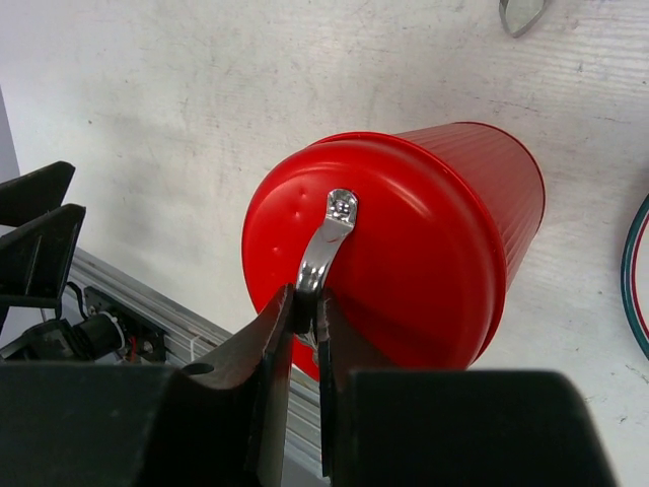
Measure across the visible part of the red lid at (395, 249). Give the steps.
Physical size ≈ 9.9 cm
Endpoints: (254, 196), (504, 291)
Apparent size = √((504 − 254)² + (291 − 196)²) = 267 px
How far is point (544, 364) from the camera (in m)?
0.282
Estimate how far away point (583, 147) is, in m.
0.231
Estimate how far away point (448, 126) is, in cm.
23.9
